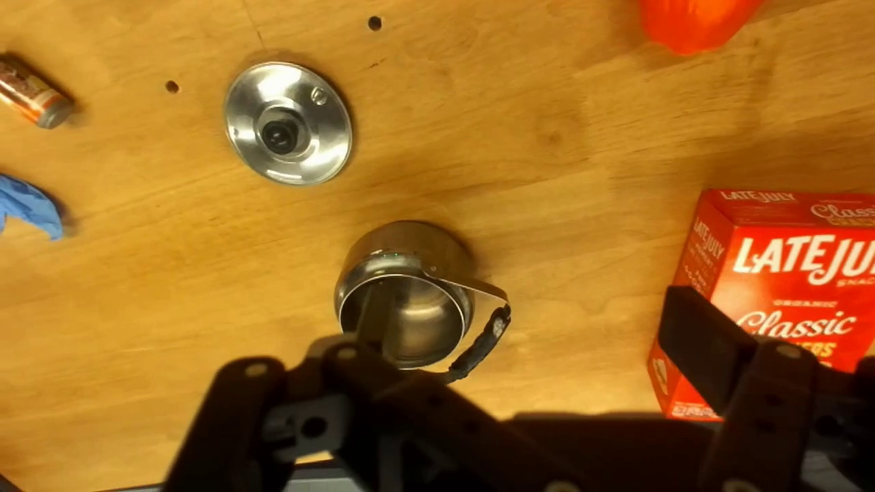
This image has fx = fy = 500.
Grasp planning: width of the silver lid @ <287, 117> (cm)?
Approx. 9.2 cm
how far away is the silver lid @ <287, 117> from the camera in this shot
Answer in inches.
Approx. 14.1 in
